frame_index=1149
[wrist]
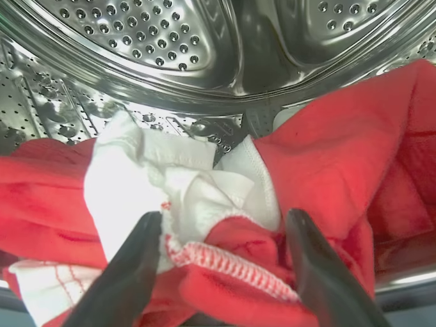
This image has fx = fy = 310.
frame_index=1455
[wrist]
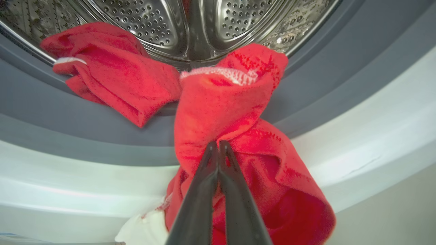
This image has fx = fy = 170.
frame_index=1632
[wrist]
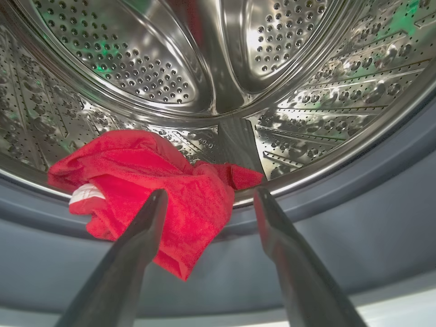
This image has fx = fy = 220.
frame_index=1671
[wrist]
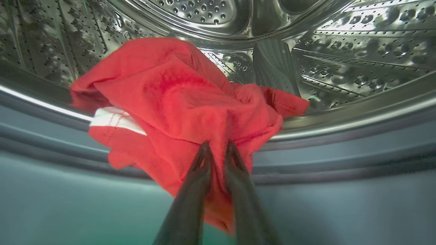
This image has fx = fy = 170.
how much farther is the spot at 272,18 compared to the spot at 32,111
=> 18.0 centimetres farther.
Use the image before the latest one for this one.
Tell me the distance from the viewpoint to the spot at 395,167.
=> About 12.3 centimetres.
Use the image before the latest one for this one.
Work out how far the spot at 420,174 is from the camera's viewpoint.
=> It's about 11.1 centimetres away.
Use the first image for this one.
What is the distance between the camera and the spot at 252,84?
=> 35.5 centimetres or so.
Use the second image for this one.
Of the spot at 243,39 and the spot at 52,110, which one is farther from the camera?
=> That's the spot at 243,39.
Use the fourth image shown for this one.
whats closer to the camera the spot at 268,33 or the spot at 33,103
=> That's the spot at 33,103.
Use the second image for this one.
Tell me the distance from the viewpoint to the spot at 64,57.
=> It's roughly 16.2 centimetres from the lens.
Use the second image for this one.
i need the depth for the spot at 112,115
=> That's 15.8 centimetres.
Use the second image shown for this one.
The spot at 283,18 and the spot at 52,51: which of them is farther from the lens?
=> The more distant is the spot at 283,18.
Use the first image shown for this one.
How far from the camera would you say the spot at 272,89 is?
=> Estimated at 35.4 centimetres.
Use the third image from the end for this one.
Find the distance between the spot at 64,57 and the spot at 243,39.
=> It comes to 35.7 centimetres.
